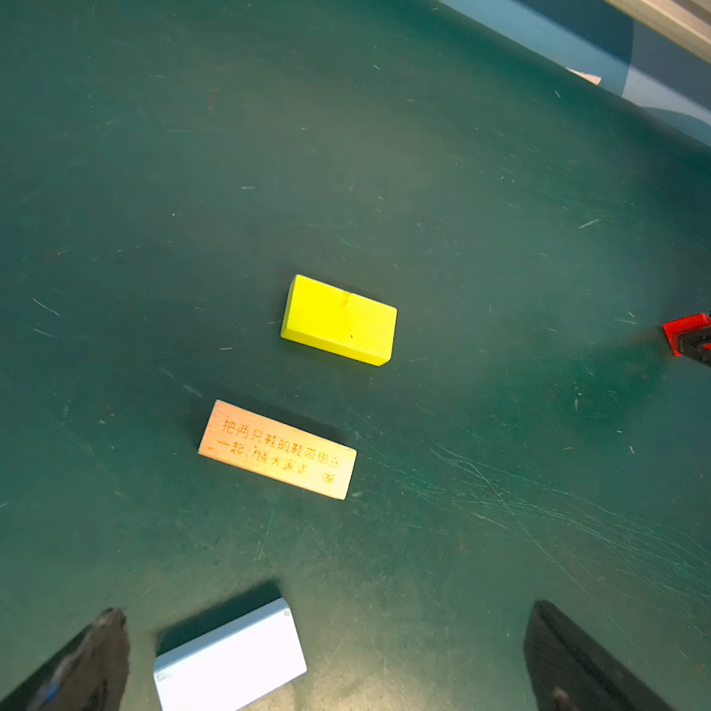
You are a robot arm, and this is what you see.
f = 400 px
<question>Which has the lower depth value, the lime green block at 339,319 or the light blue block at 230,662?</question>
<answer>light blue block</answer>
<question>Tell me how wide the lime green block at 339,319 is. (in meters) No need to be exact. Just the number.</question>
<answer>0.03</answer>
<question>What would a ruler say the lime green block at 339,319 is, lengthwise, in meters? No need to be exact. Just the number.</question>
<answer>0.06</answer>
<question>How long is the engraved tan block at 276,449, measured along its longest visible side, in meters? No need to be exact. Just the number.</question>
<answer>0.07</answer>
